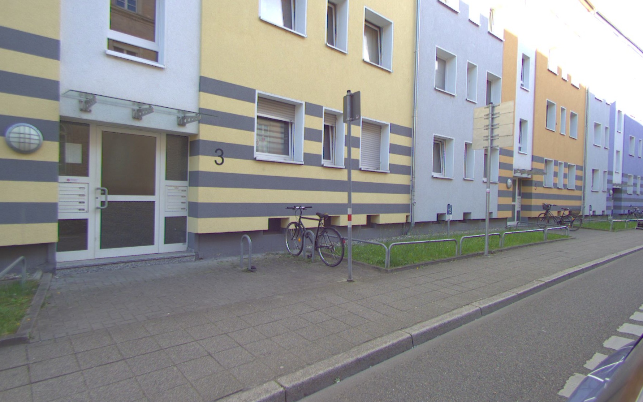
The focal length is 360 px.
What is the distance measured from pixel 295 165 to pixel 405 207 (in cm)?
433

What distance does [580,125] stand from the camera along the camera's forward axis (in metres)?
20.6

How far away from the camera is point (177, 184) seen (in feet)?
21.8

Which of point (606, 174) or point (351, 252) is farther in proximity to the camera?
point (606, 174)

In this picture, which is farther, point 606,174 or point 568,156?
point 606,174

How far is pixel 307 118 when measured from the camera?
8.15m

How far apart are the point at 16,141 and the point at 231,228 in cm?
350

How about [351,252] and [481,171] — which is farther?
[481,171]

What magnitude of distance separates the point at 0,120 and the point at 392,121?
28.0 feet

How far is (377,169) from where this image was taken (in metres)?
9.96

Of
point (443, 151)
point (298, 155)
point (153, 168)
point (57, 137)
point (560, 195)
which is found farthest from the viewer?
point (560, 195)

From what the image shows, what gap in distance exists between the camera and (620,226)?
1727cm

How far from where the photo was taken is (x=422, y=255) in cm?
749

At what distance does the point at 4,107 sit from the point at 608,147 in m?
29.2

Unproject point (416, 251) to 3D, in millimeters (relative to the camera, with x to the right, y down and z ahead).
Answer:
(2024, 1047, 7738)

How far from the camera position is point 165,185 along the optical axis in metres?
6.48

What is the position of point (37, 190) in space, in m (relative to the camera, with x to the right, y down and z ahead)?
(-3.95, -0.14, 4.87)

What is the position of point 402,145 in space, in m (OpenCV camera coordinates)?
(2.38, -1.59, 10.66)

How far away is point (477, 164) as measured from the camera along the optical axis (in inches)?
530

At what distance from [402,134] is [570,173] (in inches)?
604

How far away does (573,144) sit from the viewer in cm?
1999

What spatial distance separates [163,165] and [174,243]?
1.40 m

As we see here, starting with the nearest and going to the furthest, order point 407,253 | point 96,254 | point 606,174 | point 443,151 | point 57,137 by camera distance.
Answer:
point 57,137, point 96,254, point 407,253, point 443,151, point 606,174
